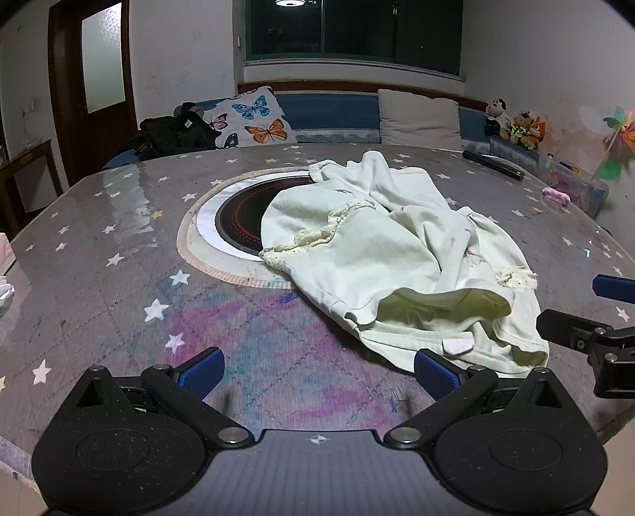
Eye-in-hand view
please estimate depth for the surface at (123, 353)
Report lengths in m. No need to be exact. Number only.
0.18

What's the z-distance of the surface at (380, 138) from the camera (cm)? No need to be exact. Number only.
177

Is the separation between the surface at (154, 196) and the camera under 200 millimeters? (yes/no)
no

